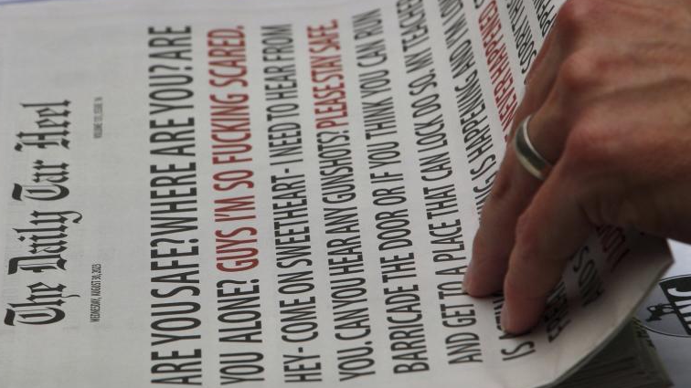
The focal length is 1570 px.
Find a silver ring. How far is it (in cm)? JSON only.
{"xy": [530, 152], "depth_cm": 49.1}
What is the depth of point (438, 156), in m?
0.576
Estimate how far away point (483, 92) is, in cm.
58.5
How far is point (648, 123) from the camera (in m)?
0.458
